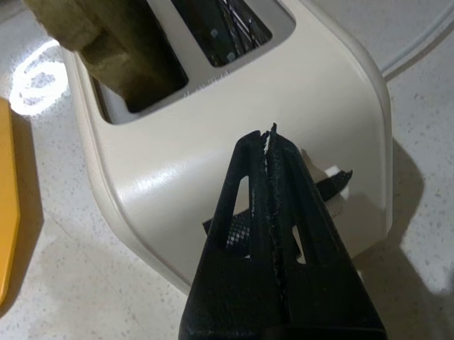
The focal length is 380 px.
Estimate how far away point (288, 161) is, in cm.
11.1
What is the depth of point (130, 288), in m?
0.305
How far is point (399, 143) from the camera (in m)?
0.307
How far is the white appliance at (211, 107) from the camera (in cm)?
15.8
